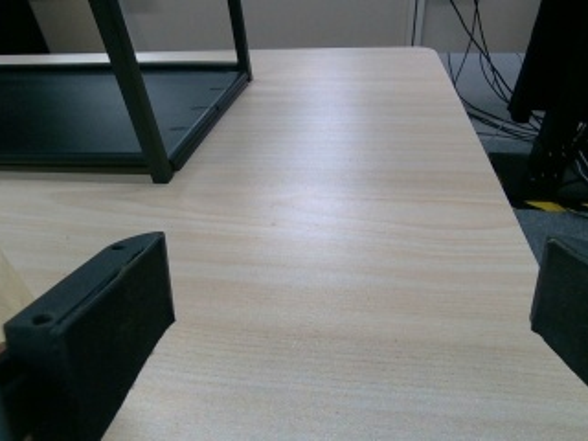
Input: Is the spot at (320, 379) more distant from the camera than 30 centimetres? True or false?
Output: false
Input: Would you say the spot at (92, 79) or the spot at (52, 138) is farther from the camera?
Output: the spot at (92, 79)
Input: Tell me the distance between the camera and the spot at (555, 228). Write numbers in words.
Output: one hundred seventeen centimetres
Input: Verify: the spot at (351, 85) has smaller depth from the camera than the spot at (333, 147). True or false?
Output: false
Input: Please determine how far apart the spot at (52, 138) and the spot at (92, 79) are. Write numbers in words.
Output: thirteen centimetres
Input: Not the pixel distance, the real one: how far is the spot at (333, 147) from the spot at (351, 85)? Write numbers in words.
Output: thirteen centimetres
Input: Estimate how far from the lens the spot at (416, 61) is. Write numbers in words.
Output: forty-three centimetres
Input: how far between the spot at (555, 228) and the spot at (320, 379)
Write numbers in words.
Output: one hundred thirty centimetres
